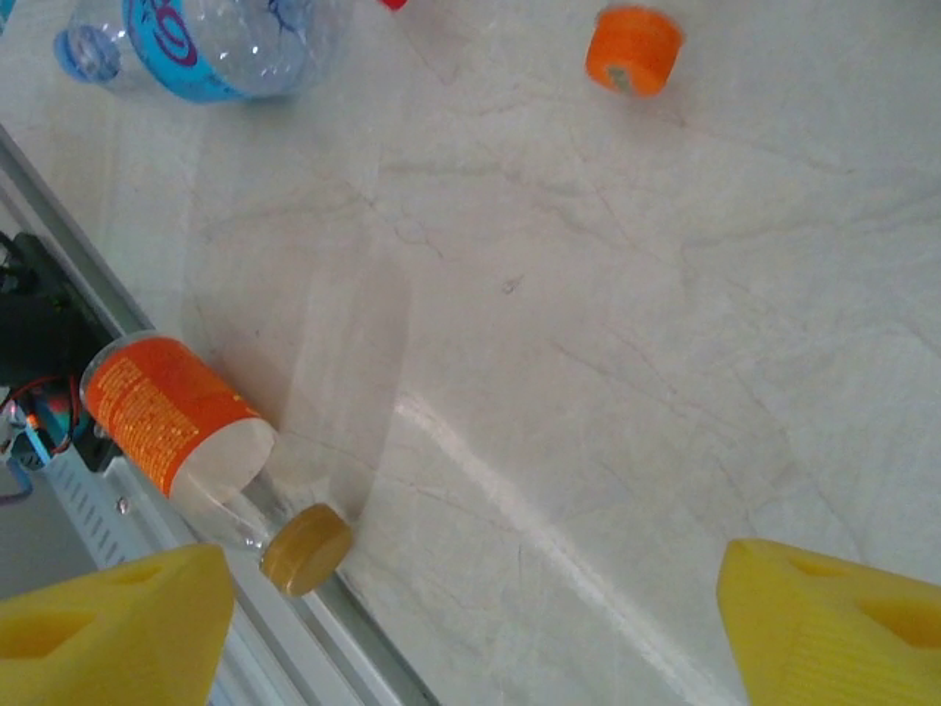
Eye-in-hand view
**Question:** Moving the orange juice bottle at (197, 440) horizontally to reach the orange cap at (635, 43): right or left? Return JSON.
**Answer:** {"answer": "right"}

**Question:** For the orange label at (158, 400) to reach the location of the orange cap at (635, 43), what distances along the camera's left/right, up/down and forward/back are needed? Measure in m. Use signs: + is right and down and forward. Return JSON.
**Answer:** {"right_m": 0.204, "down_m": -0.127, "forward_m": -0.082}

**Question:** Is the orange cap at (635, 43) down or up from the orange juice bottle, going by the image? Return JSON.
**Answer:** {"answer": "up"}

